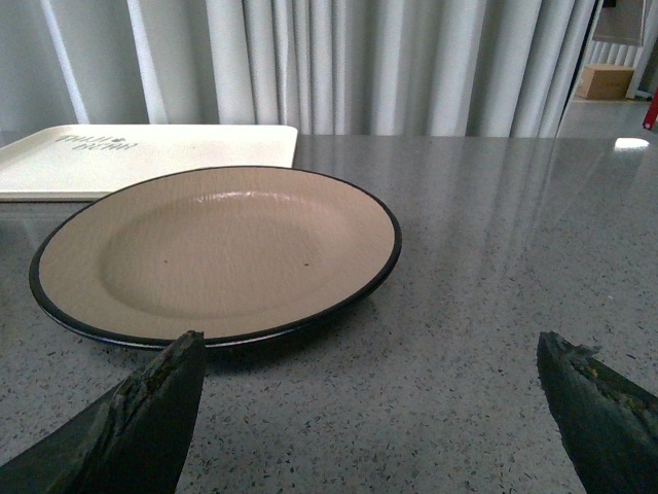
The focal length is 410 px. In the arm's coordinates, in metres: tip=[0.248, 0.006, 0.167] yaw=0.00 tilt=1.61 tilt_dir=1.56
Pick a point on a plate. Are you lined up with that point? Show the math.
Plate: at (239, 254)
Spot straight below the gripper: below the image
Gap right in the image ~ -0.073 m
Gap up in the image ~ 0.179 m
Image right, in the arm's axes = (cos(yaw), sin(yaw)) = (cos(0.00), sin(0.00)) = (1.000, 0.000)
Image up, in the arm's axes = (-sin(yaw), cos(yaw)) = (0.000, 1.000)
Move = gap right * image right + gap up * image up = -0.073 * (1.000, 0.000) + 0.179 * (0.000, 1.000) = (-0.073, 0.179) m
Target = tip + move = (0.248, 0.006) + (-0.073, 0.179) = (0.175, 0.185) m
Length of the move = sqrt((-0.073)**2 + 0.179**2) = 0.193 m
Lined up (within 0.02 m)? 0.193 >= 0.02, so no
